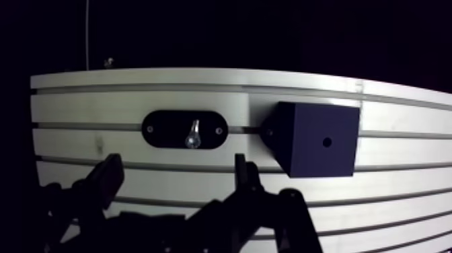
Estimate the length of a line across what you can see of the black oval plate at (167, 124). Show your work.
True size ≈ 10.4 cm
Edges: (141, 128), (227, 130)
Size in pixels = sqrt((227 - 141)^2 + (130 - 128)^2) = 86 px
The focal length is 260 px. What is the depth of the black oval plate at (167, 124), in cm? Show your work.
Distance = focal length * true size / size in pixels = 260 * 10.4 / 86 = 31.4 cm
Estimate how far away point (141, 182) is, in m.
0.323
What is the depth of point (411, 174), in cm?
32.8
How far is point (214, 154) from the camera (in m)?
0.317
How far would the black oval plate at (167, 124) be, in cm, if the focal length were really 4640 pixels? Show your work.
Distance = focal length * true size / size in pixels = 4640 * 10.4 / 86 = 561.1 cm
